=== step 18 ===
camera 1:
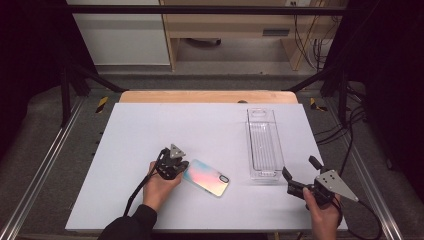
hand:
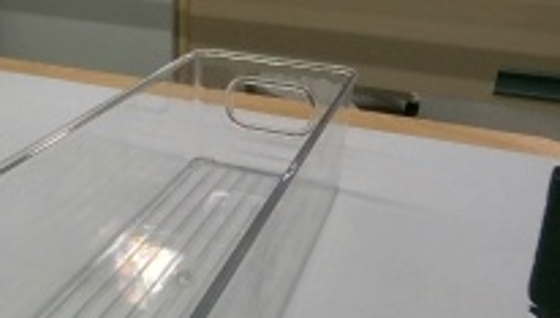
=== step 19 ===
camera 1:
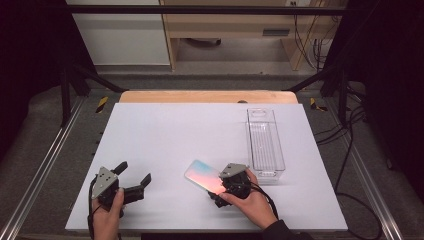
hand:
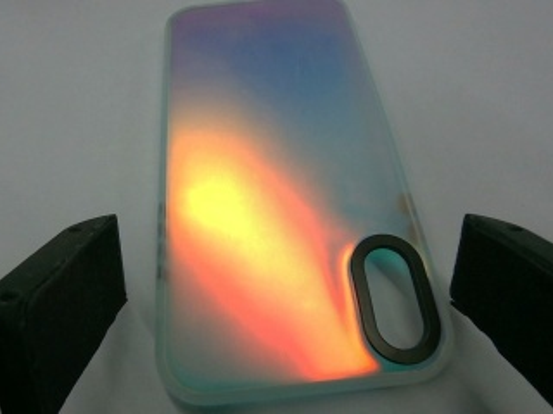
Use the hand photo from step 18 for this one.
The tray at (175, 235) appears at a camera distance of 30 centimetres.
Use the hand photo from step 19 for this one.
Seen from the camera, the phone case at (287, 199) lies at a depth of 12 centimetres.
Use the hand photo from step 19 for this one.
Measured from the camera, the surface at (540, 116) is 14 centimetres away.
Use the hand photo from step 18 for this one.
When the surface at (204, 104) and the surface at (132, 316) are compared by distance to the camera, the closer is the surface at (132, 316).
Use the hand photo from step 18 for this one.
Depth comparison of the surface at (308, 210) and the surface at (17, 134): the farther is the surface at (17, 134).
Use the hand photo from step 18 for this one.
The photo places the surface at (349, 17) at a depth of 148 centimetres.
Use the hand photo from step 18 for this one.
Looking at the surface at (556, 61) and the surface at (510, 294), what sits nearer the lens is the surface at (510, 294).
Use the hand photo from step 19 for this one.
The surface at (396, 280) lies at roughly 11 centimetres from the camera.
